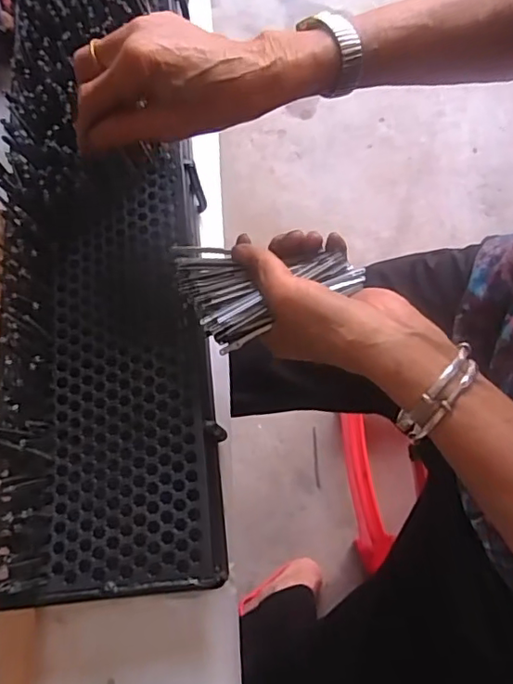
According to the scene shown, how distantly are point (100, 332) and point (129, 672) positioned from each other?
0.796 ft

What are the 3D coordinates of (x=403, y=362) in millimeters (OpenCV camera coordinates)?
(82, 8, 314)

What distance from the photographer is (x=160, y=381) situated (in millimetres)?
385

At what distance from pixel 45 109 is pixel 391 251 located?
93.6 cm

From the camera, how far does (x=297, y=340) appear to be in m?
0.349

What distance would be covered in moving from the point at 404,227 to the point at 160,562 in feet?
3.369

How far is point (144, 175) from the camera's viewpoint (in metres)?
0.423

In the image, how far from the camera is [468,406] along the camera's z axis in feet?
1.017

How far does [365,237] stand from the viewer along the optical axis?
1222 millimetres

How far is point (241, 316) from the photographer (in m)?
0.357

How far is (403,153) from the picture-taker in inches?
44.97

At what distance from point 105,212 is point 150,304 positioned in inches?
3.27

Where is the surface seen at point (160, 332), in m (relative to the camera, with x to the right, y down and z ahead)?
(-0.069, -0.011, 0.396)

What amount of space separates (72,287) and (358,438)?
0.579m

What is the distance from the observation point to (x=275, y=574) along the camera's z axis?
936 mm

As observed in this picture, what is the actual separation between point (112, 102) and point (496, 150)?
1.035 m

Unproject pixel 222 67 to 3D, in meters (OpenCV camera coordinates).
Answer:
(-0.021, -0.167, 0.315)

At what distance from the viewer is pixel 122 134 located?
1.138 feet
